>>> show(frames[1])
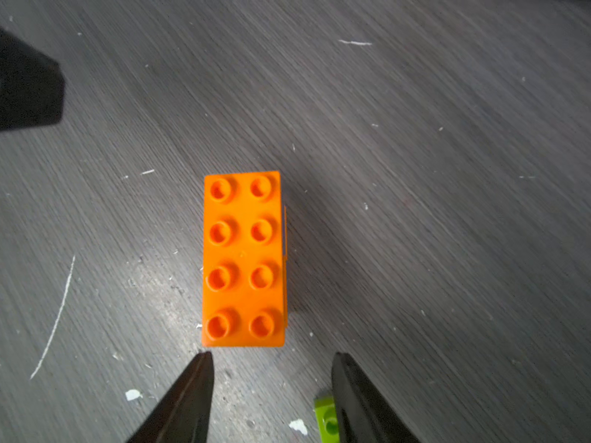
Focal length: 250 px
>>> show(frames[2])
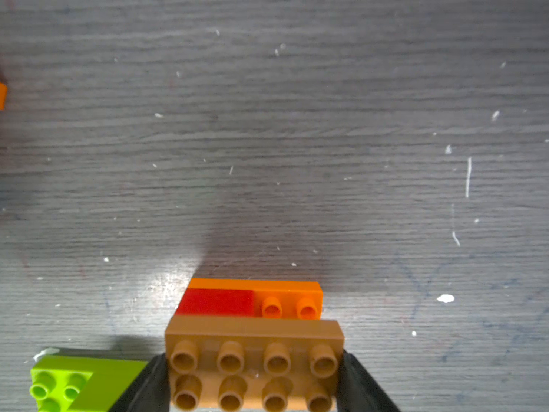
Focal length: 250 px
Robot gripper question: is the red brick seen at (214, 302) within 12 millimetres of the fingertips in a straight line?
No

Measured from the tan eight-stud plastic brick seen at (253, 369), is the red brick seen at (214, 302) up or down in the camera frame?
Up

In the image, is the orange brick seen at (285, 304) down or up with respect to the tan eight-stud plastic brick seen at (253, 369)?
Up

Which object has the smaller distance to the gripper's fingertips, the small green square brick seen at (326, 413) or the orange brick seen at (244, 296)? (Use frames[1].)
The orange brick

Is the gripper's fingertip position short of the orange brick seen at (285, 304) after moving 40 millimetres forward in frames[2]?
No

